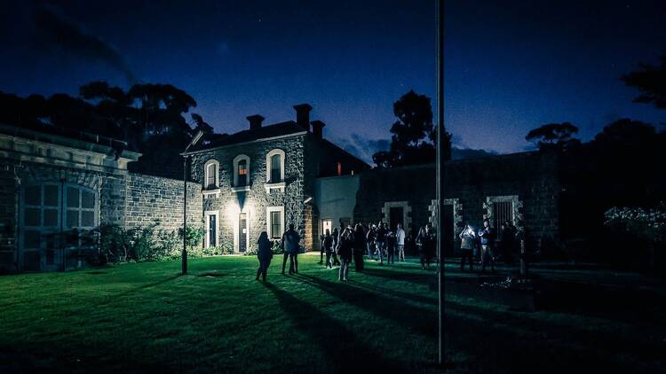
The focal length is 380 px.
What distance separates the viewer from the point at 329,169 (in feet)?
87.1

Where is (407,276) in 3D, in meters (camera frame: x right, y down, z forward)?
(2.43, 2.93, 12.46)

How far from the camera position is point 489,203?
18.7 metres

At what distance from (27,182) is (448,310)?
17.0 m

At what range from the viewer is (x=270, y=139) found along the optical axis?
25047mm

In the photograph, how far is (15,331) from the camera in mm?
6527

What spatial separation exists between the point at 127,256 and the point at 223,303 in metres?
13.6

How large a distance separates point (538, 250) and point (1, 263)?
22220mm

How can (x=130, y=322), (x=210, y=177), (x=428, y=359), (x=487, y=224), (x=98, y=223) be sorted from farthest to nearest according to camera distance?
(x=210, y=177), (x=98, y=223), (x=487, y=224), (x=130, y=322), (x=428, y=359)

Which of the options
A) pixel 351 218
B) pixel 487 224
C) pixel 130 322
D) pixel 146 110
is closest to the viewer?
pixel 130 322

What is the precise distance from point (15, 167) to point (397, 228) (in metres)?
16.7

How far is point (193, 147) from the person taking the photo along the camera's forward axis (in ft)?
99.4

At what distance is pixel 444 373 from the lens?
14.5 ft

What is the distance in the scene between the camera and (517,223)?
59.2 feet

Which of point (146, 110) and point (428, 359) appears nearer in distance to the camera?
point (428, 359)

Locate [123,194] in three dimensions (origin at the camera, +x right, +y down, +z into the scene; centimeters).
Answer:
(-1080, 39, 1959)

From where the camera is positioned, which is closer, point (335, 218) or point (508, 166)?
point (508, 166)

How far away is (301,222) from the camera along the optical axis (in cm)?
2361

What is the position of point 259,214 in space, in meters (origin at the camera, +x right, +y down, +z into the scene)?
(-4.86, 1.80, 25.17)

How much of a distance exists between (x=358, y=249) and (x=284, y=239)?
8.98 ft

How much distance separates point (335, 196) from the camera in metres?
23.8

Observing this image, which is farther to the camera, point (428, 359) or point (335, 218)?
point (335, 218)

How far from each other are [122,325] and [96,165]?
45.9 feet
